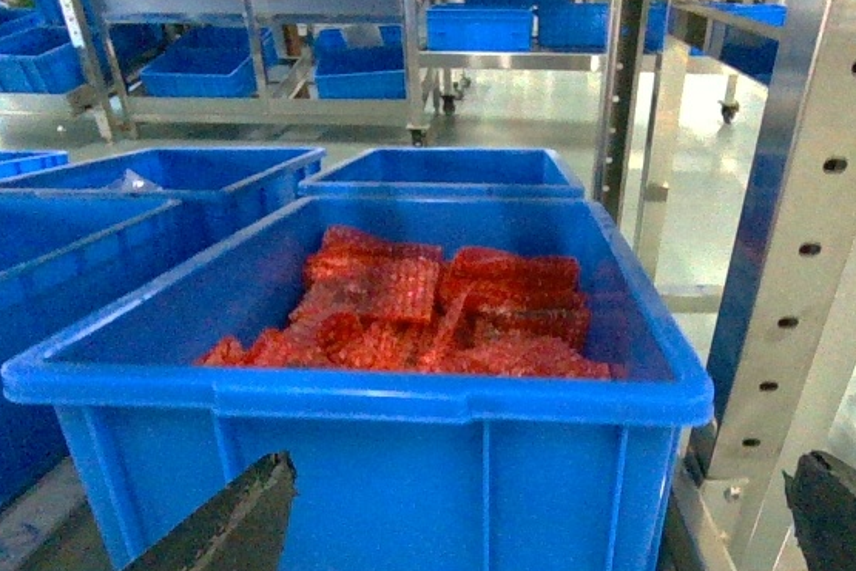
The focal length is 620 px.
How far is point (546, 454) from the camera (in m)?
0.30
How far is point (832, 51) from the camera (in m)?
0.30
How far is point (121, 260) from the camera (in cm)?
60.9
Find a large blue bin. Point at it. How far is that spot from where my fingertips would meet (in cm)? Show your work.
Where the fingertips would meet: pixel (535, 470), depth: about 10.1 cm
Large blue bin: pixel (461, 494), depth: about 31.6 cm
Ahead = object depth - fingertip depth = 31.6 - 10.1 = 21.5 cm
Right of the fingertips: about -1.9 cm
Down from the fingertips: about 6.1 cm
Distance = sqrt(ahead^2 + right^2 + down^2) = sqrt(21.5^2 + (-1.9)^2 + 6.1^2) = 22.4 cm
